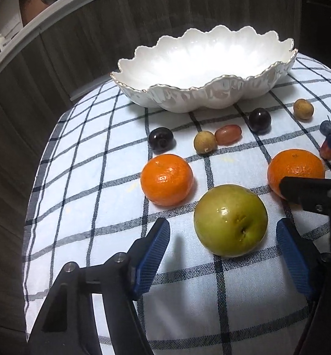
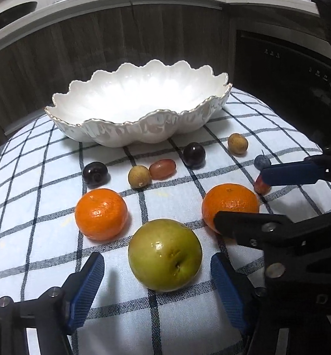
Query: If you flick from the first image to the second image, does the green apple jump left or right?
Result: left
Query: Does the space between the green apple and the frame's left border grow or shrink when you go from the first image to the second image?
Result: shrink
